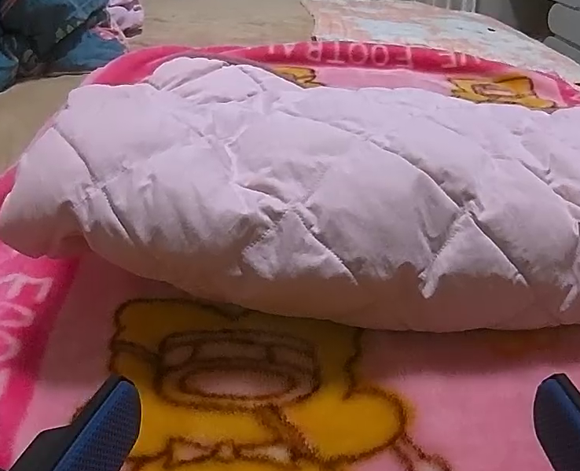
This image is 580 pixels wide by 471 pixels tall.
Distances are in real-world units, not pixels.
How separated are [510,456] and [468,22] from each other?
5.329ft

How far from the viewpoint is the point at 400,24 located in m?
1.294

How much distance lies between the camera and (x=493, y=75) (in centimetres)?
81.1

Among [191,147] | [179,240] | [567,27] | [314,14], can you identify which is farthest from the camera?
[567,27]

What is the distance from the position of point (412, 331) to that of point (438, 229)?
7.7 centimetres

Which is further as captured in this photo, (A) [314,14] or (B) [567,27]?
(B) [567,27]

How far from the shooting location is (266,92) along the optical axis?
0.414m

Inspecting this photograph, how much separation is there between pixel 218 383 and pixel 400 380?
4.13 inches

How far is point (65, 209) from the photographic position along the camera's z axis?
0.224m

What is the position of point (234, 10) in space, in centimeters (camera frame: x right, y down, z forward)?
(-18.2, -69.3, 138.0)

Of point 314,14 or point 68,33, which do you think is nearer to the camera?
point 68,33

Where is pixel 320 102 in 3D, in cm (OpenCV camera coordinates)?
(2.0, -9.2, 32.7)

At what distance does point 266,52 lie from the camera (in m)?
0.807

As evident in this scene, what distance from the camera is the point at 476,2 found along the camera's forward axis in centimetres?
274.2

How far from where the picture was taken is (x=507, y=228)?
25.4 cm

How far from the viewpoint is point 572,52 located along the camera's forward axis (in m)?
1.984

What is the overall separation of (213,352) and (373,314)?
9.7cm

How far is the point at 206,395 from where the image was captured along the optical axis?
0.842 feet

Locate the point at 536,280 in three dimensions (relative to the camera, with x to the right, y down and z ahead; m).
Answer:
(0.142, 0.025, 0.253)

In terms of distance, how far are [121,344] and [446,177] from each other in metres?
0.218

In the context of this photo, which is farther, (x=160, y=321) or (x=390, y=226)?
(x=160, y=321)

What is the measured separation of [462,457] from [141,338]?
20.0 centimetres

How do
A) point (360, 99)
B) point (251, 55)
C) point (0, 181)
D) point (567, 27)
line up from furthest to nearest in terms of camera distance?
point (567, 27) → point (251, 55) → point (0, 181) → point (360, 99)
